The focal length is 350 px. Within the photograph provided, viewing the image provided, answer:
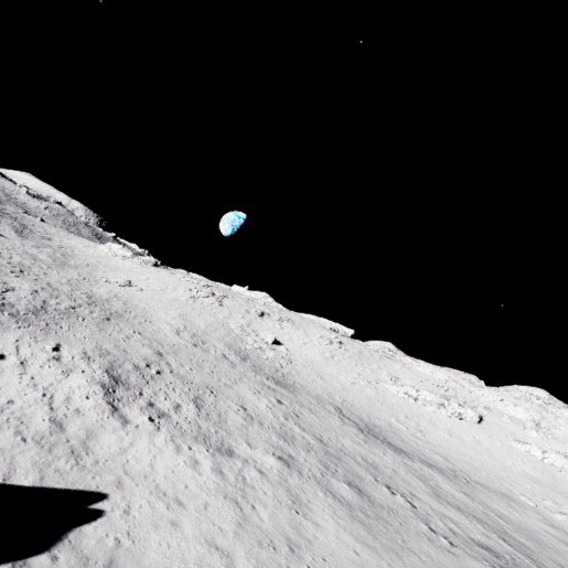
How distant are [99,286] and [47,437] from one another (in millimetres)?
34698

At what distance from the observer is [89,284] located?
139 feet

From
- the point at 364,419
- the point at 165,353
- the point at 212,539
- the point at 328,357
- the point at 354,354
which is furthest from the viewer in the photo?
the point at 354,354

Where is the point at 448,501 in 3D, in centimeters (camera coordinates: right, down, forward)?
(1038, 1386, 2155)

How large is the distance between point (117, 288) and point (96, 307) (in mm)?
14885

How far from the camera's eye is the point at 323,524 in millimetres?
13187

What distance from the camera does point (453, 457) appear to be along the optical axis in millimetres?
35246

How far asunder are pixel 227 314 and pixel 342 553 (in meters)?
41.2

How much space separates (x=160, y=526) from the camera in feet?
32.8

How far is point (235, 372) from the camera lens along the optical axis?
3129 cm

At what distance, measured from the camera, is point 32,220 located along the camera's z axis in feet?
238

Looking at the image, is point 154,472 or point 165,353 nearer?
point 154,472

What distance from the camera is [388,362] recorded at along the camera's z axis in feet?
194

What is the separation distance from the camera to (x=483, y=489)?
2928 centimetres

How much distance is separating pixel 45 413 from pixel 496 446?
46229mm

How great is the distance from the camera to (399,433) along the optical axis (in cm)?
3634

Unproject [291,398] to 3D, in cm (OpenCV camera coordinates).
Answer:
(67, 1049, 3104)

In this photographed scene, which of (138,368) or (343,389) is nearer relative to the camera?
(138,368)

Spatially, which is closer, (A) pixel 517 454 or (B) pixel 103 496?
(B) pixel 103 496

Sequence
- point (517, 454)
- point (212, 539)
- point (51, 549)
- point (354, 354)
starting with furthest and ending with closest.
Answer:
point (354, 354) > point (517, 454) > point (212, 539) > point (51, 549)

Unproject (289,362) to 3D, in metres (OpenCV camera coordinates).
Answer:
(0.66, 10.23, 44.29)

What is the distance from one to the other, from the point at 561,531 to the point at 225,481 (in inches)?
1148

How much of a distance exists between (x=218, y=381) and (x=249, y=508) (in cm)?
1442
